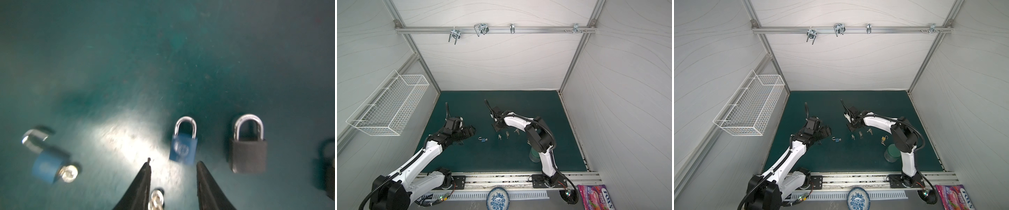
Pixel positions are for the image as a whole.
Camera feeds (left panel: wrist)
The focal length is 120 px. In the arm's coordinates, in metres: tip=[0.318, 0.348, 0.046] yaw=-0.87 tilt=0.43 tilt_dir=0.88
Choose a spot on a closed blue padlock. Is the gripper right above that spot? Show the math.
Closed blue padlock: pixel (183, 148)
Going straight down, the gripper lands at: (173, 156)
Offset right in the image ≈ 0.009 m
Offset up in the image ≈ 0.009 m
Image right, in the arm's axes = (cos(yaw), sin(yaw)) = (cos(-0.87), sin(-0.87)) = (0.645, -0.764)
Image up, in the arm's axes = (-sin(yaw), cos(yaw)) = (0.764, 0.645)
Move = offset right × image right + offset up × image up = 0.009 × (0.645, -0.764) + 0.009 × (0.764, 0.645) = (0.013, -0.001) m
New position = tip + move = (0.318, 0.348) + (0.013, -0.001) = (0.331, 0.347) m
Distance to move = √(0.013² + (-0.001)²) = 0.013 m
Lined up (within 0.02 m)? 0.013 < 0.02, so yes
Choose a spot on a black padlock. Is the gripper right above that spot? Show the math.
Black padlock: pixel (248, 156)
Going straight down, the gripper lands at: (173, 156)
Offset right in the image ≈ 0.068 m
Offset up in the image ≈ 0.003 m
Image right, in the arm's axes = (cos(yaw), sin(yaw)) = (cos(-0.87), sin(-0.87)) = (0.645, -0.764)
Image up, in the arm's axes = (-sin(yaw), cos(yaw)) = (0.764, 0.645)
Move = offset right × image right + offset up × image up = 0.068 × (0.645, -0.764) + 0.003 × (0.764, 0.645) = (0.046, -0.050) m
New position = tip + move = (0.318, 0.348) + (0.046, -0.050) = (0.364, 0.298) m
Distance to move = √(0.046² + (-0.050)²) = 0.068 m
Lined up (within 0.02 m)? 0.068 ≥ 0.02, so no
